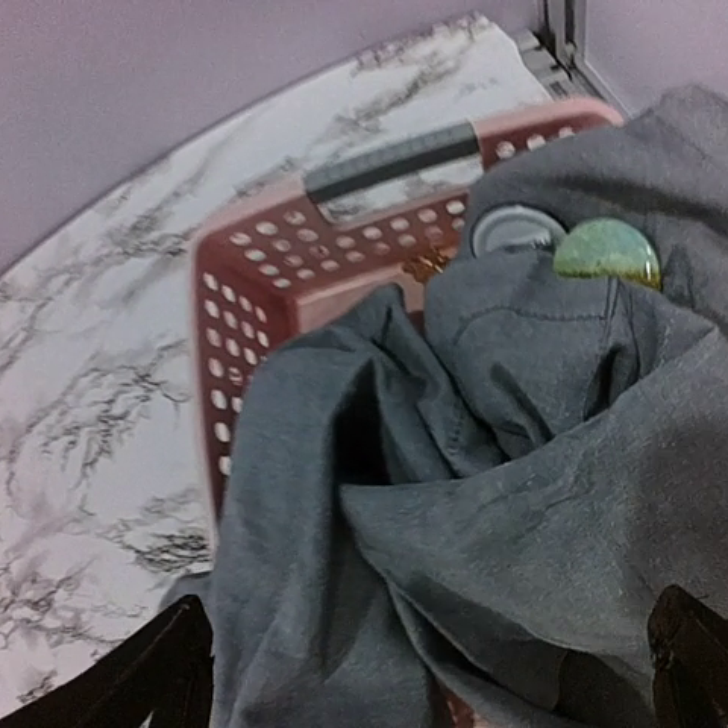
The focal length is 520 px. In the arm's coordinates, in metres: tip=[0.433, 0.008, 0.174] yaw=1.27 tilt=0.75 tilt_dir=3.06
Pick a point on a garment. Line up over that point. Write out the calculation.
Garment: at (467, 504)
Where the gripper would land: (463, 593)
Gap right in the picture ≈ 0.003 m
Gap up in the picture ≈ 0.026 m
Picture right, in the arm's axes = (cos(yaw), sin(yaw)) = (cos(1.27), sin(1.27)) = (0.296, 0.955)
Picture up, in the arm's axes = (-sin(yaw), cos(yaw)) = (-0.955, 0.296)
Move = gap right * picture right + gap up * picture up = 0.003 * (0.296, 0.955) + 0.026 * (-0.955, 0.296) = (-0.024, 0.011) m
Target = tip + move = (0.433, 0.008) + (-0.024, 0.011) = (0.409, 0.019) m
Length of the move = sqrt((-0.024)^2 + 0.011^2) = 0.026 m
Already lined up (within 0.02 m)? 0.026 >= 0.02, so no
